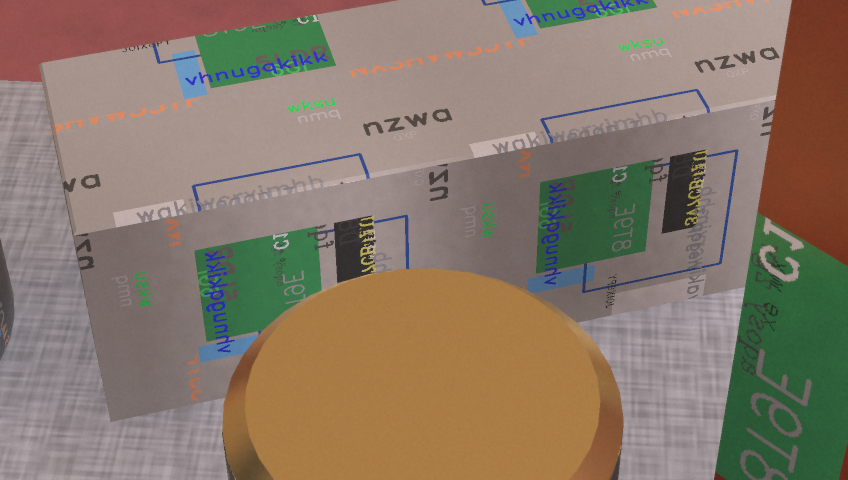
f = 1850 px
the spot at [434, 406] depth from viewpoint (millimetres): 301
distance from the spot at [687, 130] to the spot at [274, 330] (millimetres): 164
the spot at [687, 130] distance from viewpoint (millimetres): 445
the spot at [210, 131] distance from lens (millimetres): 439
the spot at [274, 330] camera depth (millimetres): 313
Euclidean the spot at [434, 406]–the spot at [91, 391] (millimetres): 189
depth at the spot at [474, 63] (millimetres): 456
